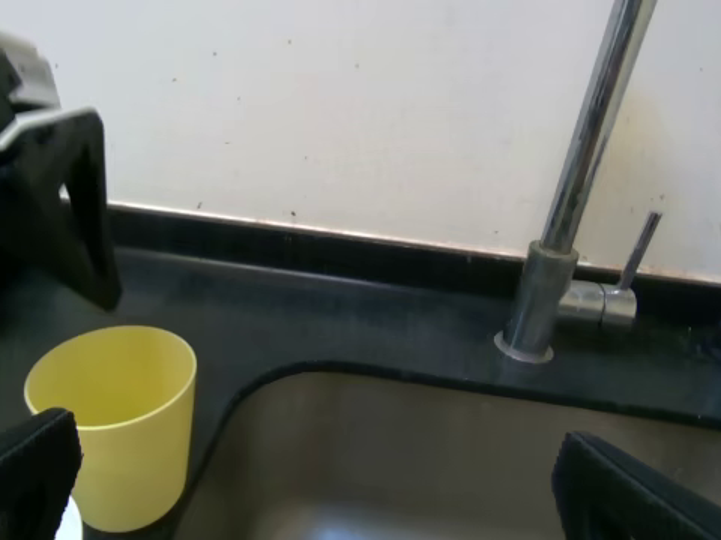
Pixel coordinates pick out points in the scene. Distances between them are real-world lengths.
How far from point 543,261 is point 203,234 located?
0.30m

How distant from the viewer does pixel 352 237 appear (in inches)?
17.87

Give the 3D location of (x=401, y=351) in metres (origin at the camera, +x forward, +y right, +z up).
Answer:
(0.373, 0.030, -0.062)

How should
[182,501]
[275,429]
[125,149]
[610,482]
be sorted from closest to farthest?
[610,482]
[182,501]
[275,429]
[125,149]

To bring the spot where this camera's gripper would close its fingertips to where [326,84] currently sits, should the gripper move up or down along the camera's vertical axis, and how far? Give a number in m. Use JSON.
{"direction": "up", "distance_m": 0.186}

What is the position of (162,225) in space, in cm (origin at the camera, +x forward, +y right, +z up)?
(45.6, -19.0, 4.2)

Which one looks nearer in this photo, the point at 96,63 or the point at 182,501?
the point at 182,501

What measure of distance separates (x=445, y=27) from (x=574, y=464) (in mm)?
375

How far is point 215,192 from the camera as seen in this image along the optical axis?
0.46 metres

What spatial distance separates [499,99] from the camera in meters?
0.41

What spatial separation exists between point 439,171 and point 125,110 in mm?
288

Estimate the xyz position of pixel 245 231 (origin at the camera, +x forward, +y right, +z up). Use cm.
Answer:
(45.4, -10.9, 3.6)

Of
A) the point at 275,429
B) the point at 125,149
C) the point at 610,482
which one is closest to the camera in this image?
the point at 610,482

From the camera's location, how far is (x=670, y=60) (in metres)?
0.40

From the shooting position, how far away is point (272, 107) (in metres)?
0.42

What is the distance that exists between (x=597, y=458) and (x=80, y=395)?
228 mm

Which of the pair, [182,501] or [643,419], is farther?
[643,419]

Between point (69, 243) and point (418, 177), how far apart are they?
321 mm

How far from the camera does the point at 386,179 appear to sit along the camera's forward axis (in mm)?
442

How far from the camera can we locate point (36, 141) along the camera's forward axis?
0.15 metres

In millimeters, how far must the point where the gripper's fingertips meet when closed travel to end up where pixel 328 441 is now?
282

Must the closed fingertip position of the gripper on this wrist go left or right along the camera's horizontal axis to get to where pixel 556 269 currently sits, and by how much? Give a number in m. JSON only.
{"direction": "right", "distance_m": 0.145}

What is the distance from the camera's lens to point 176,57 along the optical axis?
16.11 inches

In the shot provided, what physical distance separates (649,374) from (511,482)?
0.435 ft

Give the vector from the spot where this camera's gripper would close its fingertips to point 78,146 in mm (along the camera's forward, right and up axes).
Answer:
(82, -100, 78)

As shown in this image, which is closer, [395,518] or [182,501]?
[182,501]

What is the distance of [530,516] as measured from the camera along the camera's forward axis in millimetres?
383
